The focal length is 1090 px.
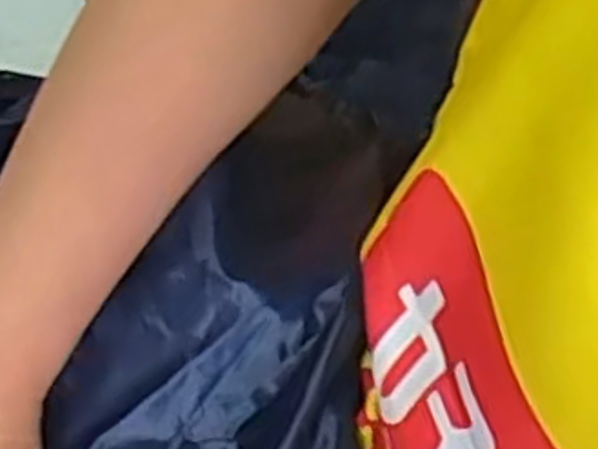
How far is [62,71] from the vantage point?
36.4cm

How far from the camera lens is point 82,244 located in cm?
37.3

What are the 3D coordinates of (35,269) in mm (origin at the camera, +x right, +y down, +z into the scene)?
(-91, 16, 370)

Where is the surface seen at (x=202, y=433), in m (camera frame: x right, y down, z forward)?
(-0.036, 0.078, 0.405)

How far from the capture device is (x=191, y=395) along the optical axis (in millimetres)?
404

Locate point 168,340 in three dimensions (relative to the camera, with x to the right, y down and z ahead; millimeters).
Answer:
(-49, 43, 406)

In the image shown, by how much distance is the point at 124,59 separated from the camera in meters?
0.351

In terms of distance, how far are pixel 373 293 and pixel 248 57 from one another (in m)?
0.137

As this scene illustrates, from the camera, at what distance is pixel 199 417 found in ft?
1.329

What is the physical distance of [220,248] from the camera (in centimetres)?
40.7

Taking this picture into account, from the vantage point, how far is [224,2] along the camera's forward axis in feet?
1.137

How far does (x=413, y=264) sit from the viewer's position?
0.238 meters

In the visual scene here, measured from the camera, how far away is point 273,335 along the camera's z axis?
40.3cm
